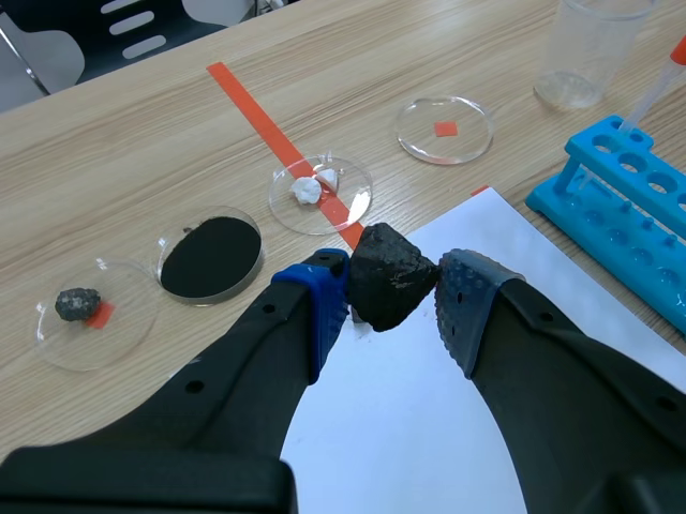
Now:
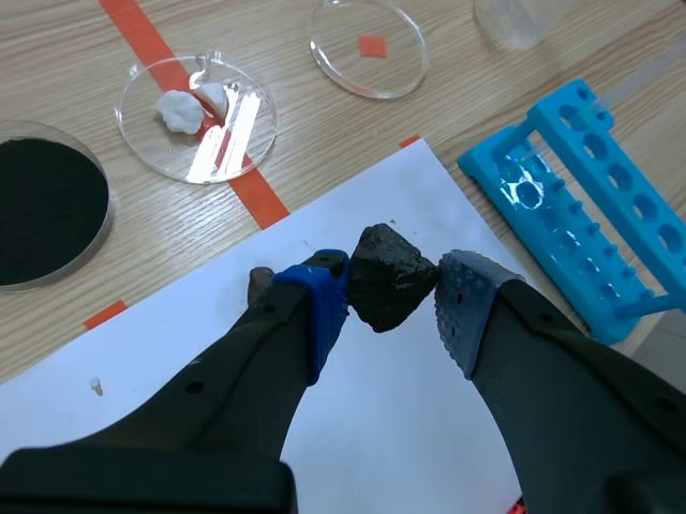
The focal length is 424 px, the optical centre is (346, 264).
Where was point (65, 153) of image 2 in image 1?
[237, 223]
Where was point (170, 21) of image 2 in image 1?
[302, 139]
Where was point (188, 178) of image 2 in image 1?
[310, 231]
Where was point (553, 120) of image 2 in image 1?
[587, 148]
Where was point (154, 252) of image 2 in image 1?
hidden
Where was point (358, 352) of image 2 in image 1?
[439, 349]
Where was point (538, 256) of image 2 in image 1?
[612, 269]
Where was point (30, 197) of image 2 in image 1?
[217, 249]
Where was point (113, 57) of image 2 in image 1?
[266, 165]
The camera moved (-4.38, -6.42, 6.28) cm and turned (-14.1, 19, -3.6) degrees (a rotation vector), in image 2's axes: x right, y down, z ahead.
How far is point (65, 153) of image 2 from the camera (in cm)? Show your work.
In image 1: (237, 223)
Lens distortion: small
With the camera's turn undone = (237, 223) rotated by (14.1, -19, 3.6) degrees = (59, 82)
Parallax in y = 82 - 153 = -71 px
Pixels from centre = 82 - 264 = -182 px
Depth = (focal length · move down - pixels from centre · move ahead) / parallax = (424 · (-6.42) - (-182) · 6.28) / (-71) = (-2722.08 - (-1142.96)) / (-71) = -1579.12 / (-71) = 22.2 cm
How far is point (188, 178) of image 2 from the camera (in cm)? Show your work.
In image 1: (310, 231)
Lens distortion: small
With the camera's turn undone = (310, 231) rotated by (14.1, -19, 3.6) degrees = (158, 105)
Parallax in y = 105 - 178 = -73 px
Pixels from centre = 105 - 264 = -159 px
Depth = (focal length · move down - pixels from centre · move ahead) / parallax = (424 · (-6.42) - (-159) · 6.28) / (-73) = (-2722.08 - (-998.52)) / (-73) = -1723.56 / (-73) = 23.6 cm
